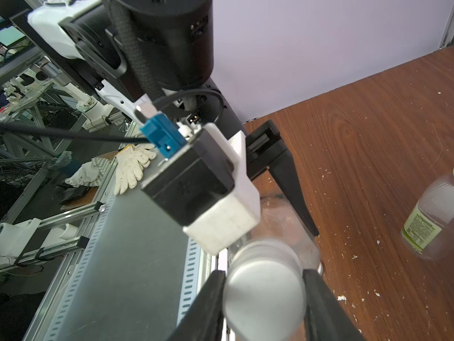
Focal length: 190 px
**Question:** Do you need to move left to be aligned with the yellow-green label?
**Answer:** No

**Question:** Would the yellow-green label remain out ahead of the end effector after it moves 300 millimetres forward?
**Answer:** No

